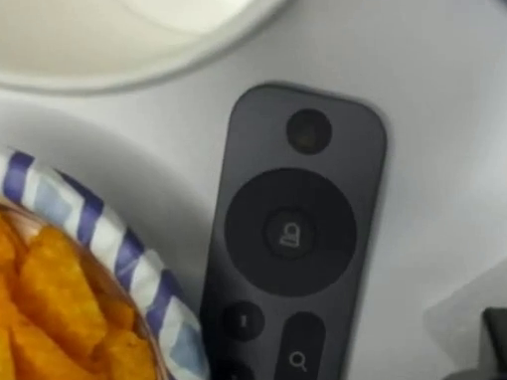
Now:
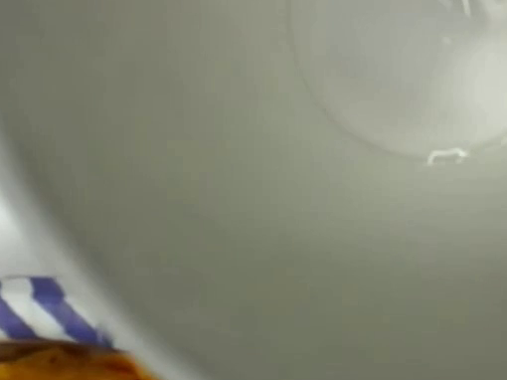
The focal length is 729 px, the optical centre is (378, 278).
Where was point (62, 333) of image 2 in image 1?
out of view
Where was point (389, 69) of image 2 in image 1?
out of view
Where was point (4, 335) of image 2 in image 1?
out of view
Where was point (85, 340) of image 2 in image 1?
out of view
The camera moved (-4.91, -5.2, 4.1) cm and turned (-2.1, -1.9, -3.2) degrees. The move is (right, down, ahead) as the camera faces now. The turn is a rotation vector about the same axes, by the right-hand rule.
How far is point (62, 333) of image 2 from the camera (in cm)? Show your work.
In image 1: out of view, so can't triangulate
Depth by eye ≈ 14.4 cm
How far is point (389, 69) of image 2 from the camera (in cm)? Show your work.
In image 1: out of view, so can't triangulate
Depth by eye ≈ 15.6 cm
